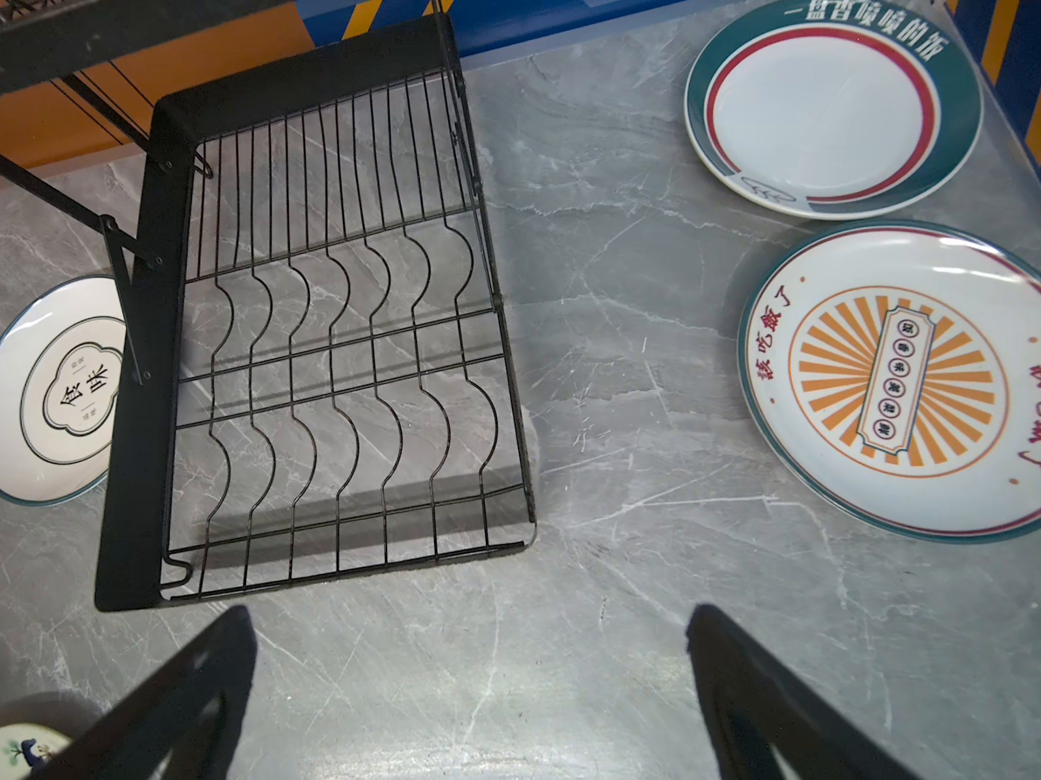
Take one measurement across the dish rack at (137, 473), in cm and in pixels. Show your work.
Actual size: about 42.1 cm
Edge pixels: (241, 73), (320, 580)
Apparent size = sqrt((320 - 241)^2 + (580 - 73)^2) = 513 px
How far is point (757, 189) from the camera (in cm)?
33.9
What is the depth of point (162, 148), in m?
0.40
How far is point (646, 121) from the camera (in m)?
0.39
